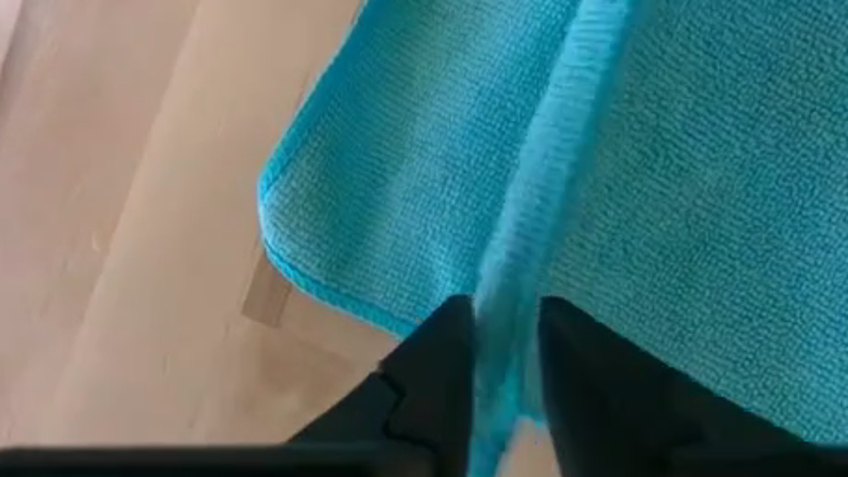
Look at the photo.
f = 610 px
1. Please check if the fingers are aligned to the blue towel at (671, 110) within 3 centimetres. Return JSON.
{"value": false}
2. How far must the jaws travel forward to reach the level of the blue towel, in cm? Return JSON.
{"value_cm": 4.8}
